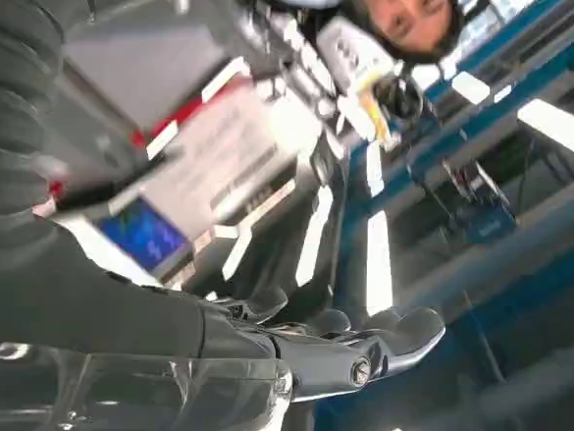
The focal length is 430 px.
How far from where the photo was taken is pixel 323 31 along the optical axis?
192.4cm

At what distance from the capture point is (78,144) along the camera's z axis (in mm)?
1342

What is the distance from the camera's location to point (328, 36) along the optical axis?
1926 mm

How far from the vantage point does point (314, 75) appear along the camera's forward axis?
2142mm

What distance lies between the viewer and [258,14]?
84.55 inches

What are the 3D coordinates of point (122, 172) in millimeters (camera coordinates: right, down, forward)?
(-506, -135, 1384)

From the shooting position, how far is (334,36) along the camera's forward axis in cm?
191.6

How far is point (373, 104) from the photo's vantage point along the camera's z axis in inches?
81.14

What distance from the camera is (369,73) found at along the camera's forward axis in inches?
77.30

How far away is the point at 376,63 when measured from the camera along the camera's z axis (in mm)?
1928
